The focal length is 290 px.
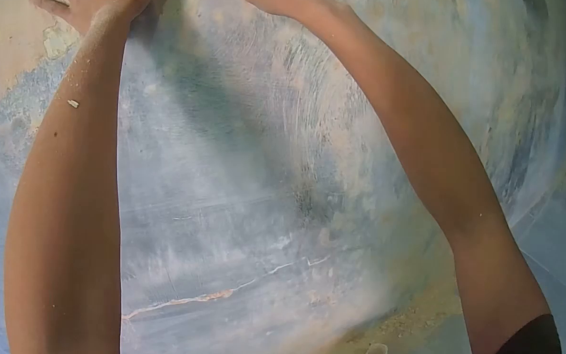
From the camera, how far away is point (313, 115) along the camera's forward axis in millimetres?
428

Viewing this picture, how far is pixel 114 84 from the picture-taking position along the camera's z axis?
0.663ft

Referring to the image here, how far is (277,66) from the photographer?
1.231 feet

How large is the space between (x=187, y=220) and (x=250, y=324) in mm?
304

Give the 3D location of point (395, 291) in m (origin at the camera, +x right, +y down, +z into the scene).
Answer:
(0.352, 0.333, 0.793)

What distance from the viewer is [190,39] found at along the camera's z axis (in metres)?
0.31

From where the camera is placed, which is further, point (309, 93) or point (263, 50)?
point (309, 93)

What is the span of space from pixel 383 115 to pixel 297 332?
23.08 inches

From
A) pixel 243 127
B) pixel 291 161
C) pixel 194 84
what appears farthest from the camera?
pixel 291 161

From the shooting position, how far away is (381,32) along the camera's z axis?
0.42 meters

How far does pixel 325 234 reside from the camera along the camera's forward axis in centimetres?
54.1

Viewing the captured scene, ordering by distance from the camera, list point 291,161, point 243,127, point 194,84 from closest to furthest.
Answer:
point 194,84 < point 243,127 < point 291,161

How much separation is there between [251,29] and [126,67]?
6.41 inches

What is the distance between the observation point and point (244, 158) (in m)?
0.41

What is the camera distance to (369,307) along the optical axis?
766 millimetres

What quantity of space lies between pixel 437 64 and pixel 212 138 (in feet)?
1.56

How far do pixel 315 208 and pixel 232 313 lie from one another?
0.867 feet

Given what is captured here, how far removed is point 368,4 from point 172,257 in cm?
50.5

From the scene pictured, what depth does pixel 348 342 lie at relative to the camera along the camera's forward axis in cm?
78.6

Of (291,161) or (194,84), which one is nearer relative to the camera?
(194,84)

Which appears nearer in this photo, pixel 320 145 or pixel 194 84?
pixel 194 84

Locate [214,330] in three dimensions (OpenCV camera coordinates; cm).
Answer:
(-13.2, 31.4, 52.7)

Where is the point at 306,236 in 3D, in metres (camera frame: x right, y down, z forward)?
(0.045, 0.107, 0.522)
